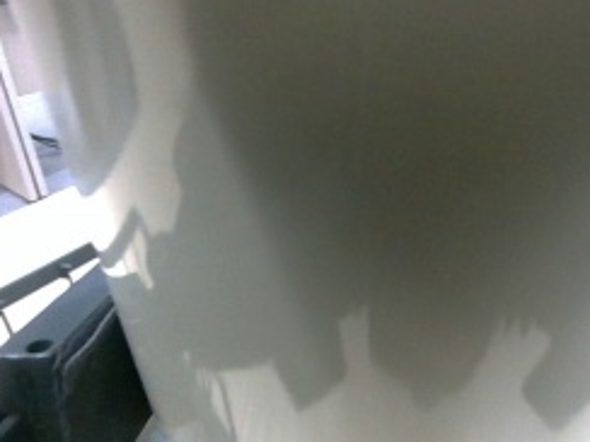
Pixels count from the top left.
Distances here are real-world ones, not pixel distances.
spatial distance pixel [102, 375] to pixel [76, 421] ... 0.006 m.
distance from pixel [51, 341] to pixel [44, 245] ... 0.374 m.
lens-to-pixel [81, 399] distance ... 0.068 m.
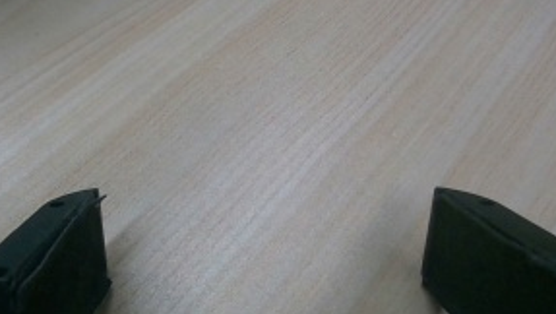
spatial distance pixel [310, 289] to pixel [134, 20] ... 0.110 m.
distance from pixel [388, 31] to pixel [266, 212] ... 0.084 m.
lens-to-pixel [310, 289] distance ... 0.103 m.
